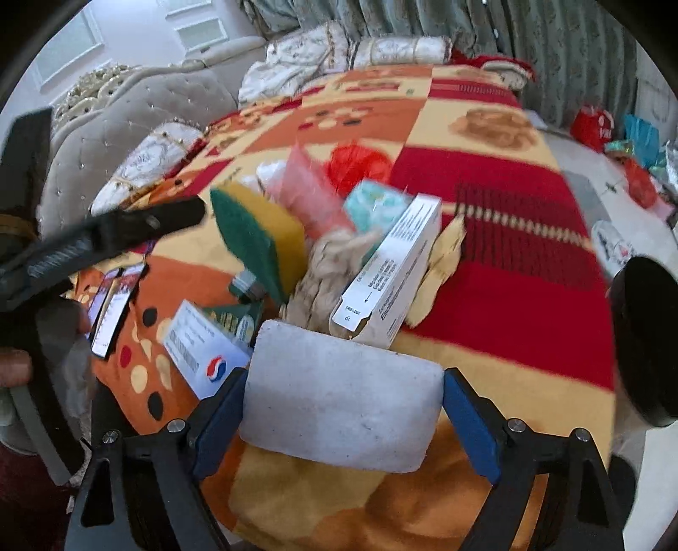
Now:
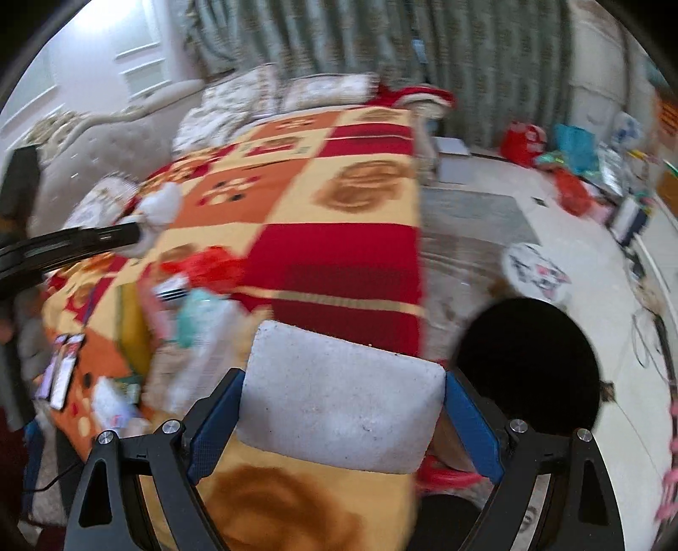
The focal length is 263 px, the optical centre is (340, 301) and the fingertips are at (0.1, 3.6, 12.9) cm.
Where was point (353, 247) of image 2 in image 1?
[516, 178]
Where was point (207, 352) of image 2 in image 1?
[413, 250]
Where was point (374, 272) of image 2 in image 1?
[546, 205]
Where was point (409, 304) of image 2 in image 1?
[586, 239]
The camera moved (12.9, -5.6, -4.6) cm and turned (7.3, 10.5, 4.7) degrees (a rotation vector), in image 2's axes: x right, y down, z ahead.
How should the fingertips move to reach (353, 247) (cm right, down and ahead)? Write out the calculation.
Same point in image 1: (516, 178)
Lens distortion: too large to triangulate
Depth by eye: about 32.1 cm
Right of the camera: about 1.5 cm
Down from the camera: about -6.8 cm
Offset = (right, down, depth) - fingertips = (1.5, -6.8, 32.1) - (0.1, 3.6, 12.9) = (1.4, -10.4, 19.2) cm
Would closing now pinch that exact spot? no
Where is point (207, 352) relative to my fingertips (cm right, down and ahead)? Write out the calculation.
Same point in image 1: (413, 250)
Lens distortion: too large to triangulate
Depth by eye: about 20.8 cm
Right of the camera: about -11.8 cm
Down from the camera: about 4.5 cm
Offset = (right, down, depth) - fingertips = (-11.8, 4.5, 20.8) - (0.1, 3.6, 12.9) = (-11.9, 0.9, 7.9) cm
Would closing now pinch that exact spot? no
